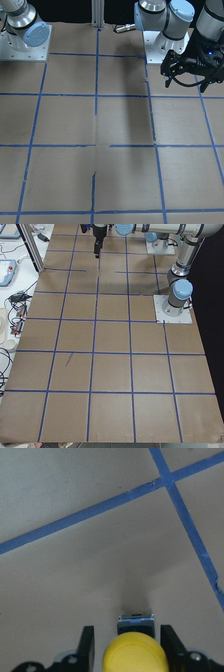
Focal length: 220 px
[request] What side-to-side motion aligns the claw with the yellow cap at pixel [135, 654]?
[reply] right: 0.3 centimetres
[request] What's the z-distance of the yellow cap at pixel [135, 654] from the camera?
[reply] ~12.6 centimetres
